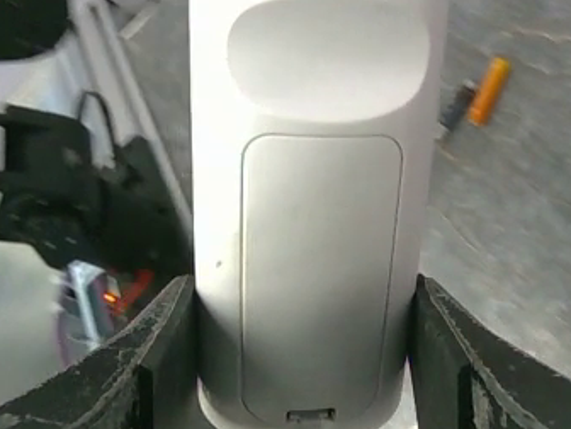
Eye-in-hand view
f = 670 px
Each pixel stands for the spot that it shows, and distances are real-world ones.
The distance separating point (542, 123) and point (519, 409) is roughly 34.3 cm.
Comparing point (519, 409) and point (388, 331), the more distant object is point (388, 331).
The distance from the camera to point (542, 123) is 38.6 cm.
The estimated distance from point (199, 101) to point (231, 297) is 3.6 cm.
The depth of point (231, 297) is 12.4 cm.
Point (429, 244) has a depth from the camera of 40.3 cm.
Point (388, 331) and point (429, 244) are 28.3 cm apart.
